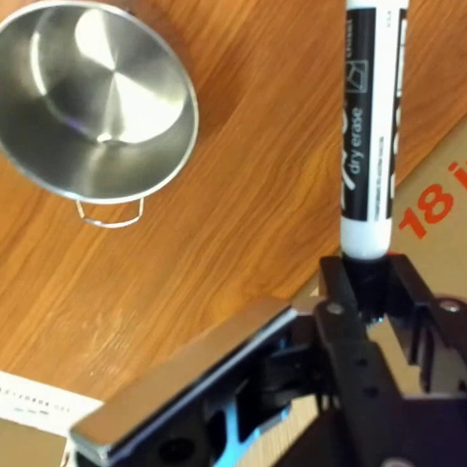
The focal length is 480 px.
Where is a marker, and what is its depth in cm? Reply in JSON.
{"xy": [370, 102], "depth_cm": 13.9}
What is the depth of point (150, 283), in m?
0.362
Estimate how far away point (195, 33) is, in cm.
26.2
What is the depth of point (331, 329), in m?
0.116
